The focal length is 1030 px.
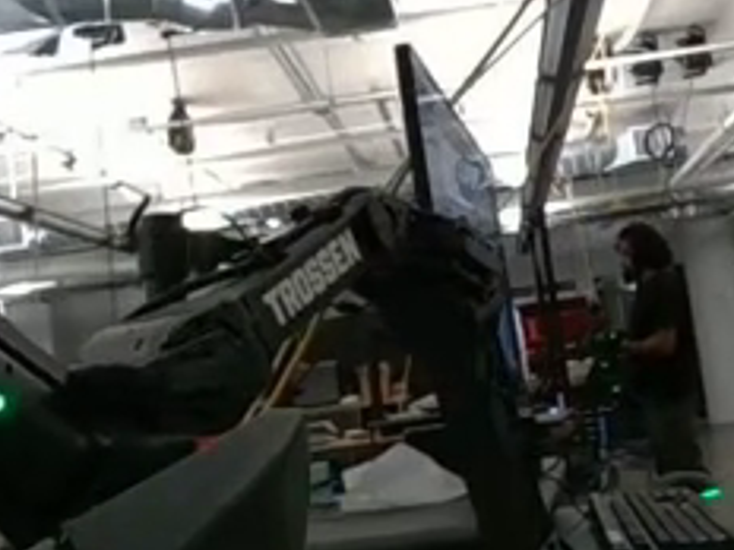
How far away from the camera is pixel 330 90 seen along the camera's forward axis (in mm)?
5359

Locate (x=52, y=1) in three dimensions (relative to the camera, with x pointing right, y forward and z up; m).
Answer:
(-1.087, 3.715, 0.959)

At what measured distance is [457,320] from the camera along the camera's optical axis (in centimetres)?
66.3

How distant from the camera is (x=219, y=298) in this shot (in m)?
0.469

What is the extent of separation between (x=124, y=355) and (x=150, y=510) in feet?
1.198

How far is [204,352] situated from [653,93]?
17.097ft

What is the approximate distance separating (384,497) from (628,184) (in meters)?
4.270

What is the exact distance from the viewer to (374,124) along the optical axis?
5.616m

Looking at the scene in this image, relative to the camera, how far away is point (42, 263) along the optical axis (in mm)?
5844

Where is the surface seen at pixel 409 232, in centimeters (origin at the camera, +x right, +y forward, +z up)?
(2.9, 65.3, 2.7)

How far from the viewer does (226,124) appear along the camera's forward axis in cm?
552.1

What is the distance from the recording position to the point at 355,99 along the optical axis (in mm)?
5478

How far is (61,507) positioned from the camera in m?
0.405

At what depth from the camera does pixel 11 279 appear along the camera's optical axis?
5.867 meters

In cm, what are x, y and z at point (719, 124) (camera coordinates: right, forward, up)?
(187.1, 525.2, 79.8)
